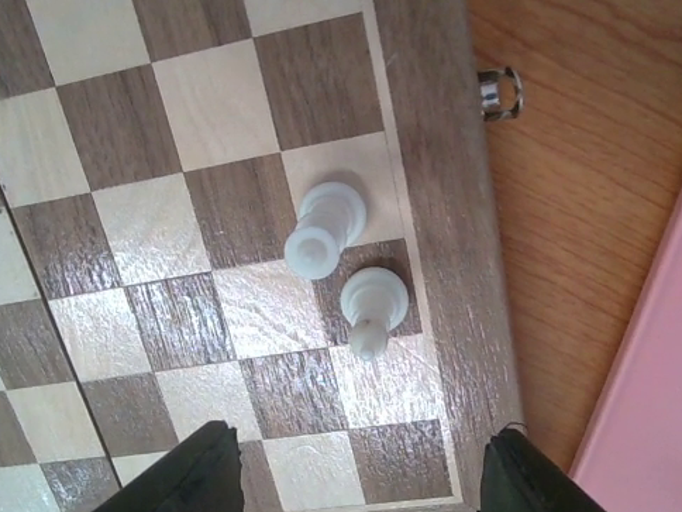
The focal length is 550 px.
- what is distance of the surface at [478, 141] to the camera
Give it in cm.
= 14.7
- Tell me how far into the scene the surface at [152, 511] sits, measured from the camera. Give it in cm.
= 6.1
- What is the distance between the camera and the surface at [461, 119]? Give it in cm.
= 14.6
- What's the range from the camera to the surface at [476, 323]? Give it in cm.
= 16.3
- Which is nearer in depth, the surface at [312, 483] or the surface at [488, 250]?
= surface at [488, 250]
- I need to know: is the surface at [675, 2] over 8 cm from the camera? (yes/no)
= Yes
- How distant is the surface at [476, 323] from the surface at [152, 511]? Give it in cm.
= 12.0
